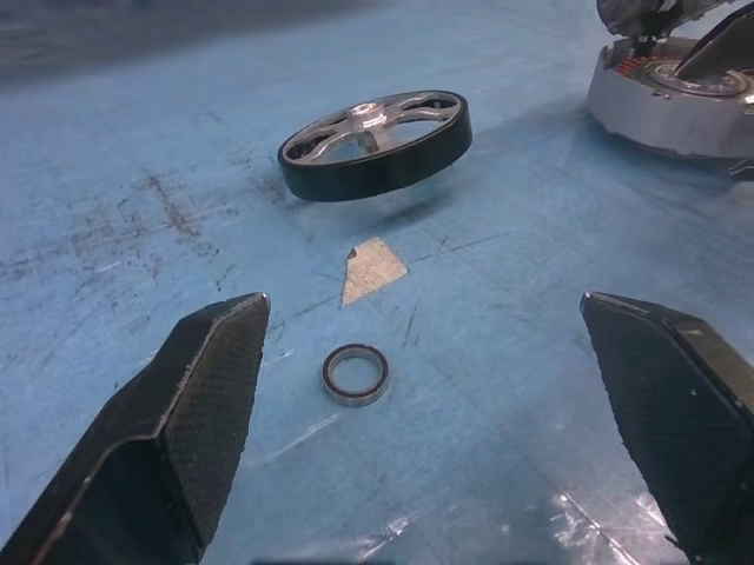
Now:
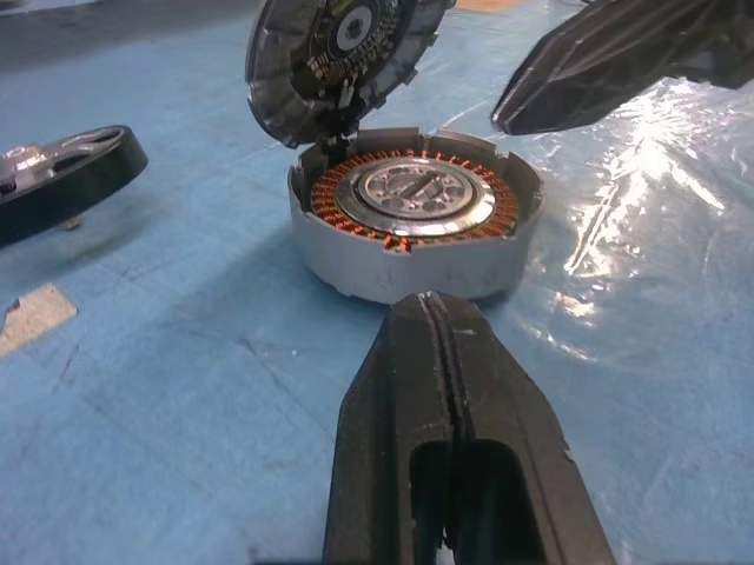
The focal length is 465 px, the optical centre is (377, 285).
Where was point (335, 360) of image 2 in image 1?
hidden
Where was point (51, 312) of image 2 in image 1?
[385, 267]
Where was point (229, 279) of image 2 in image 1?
[548, 270]
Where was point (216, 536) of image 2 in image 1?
[590, 544]
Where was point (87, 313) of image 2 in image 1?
[418, 276]
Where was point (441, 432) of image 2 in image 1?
on the gripper
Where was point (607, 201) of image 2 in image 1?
out of view
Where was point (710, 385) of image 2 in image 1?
out of view
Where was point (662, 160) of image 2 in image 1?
out of view
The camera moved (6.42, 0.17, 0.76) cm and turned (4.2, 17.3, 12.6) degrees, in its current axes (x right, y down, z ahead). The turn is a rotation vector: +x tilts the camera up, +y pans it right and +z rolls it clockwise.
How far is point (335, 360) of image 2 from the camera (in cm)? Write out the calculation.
Match in image 1: hidden, so can't triangulate
Depth ~ 14.3 cm
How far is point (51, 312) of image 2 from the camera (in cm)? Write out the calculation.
Match in image 1: (385, 267)
Lens distortion: small
With the camera's turn undone = (385, 267) rotated by (-4.2, -17.3, -12.6) degrees = (242, 316)
Disparity in x = 242 - 51 = 191 px
Pixels from centre = 242 - 377 = -135 px
Depth = (focal length * move right - pixels from centre * move ahead) / disparity = (465 * 6.42 - (-135) * 0.76) / 191 = (2985.3 - (-102.6)) / 191 = 3087.9 / 191 = 16.2 cm
